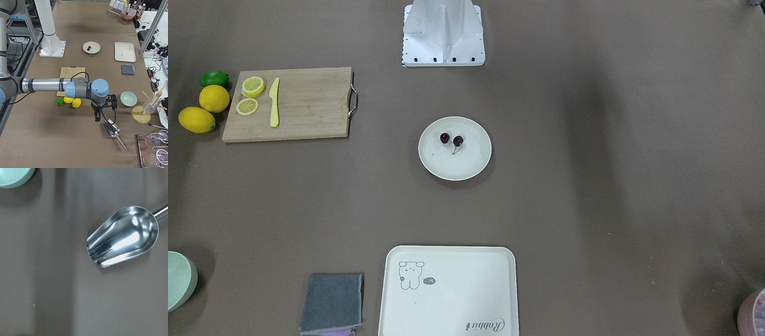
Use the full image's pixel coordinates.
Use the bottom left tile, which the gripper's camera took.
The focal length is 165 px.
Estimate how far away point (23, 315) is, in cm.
36.7
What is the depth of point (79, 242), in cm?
36.8
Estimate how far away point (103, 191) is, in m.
0.369
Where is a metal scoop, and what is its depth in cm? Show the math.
Pixel: (124, 235)
Edges: (132, 206), (156, 239)
Apparent span = √((156 - 132)² + (239 - 206)²) = 41 px
Real span ≈ 8.0 cm
Distance = focal length × real span / apparent span = 165 × 8.0 / 41 = 32.2 cm
